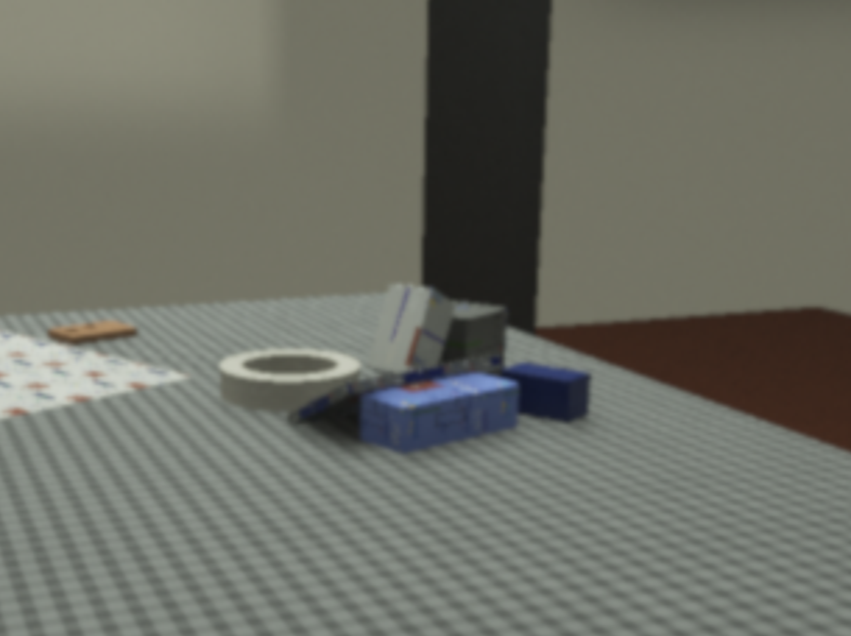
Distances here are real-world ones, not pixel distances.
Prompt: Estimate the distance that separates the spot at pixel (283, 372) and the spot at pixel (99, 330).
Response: Approx. 25.0 cm.

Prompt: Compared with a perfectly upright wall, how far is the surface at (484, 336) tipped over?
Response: Approx. 0°.

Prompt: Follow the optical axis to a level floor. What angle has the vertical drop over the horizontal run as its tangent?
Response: Approx. 10°.

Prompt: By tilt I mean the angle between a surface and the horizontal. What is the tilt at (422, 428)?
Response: Approx. 90°.

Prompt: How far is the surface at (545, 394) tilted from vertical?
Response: Approx. 0°.

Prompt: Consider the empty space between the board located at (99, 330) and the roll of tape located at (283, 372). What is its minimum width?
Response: Approx. 21.8 cm.

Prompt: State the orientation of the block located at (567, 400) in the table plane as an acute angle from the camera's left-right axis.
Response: Approx. 35°.

